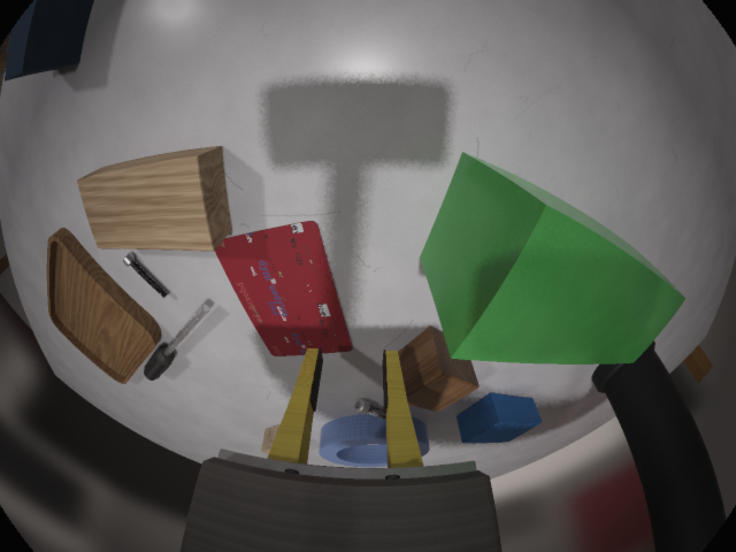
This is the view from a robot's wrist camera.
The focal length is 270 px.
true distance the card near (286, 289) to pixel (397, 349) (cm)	7.6
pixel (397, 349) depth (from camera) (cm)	16.0
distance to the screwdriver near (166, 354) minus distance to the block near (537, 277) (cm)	9.3
